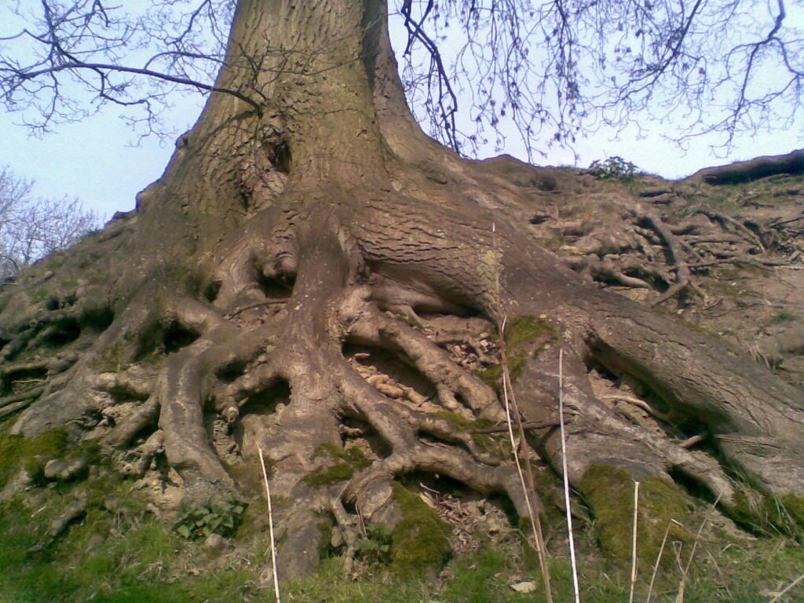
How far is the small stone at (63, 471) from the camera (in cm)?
361.5
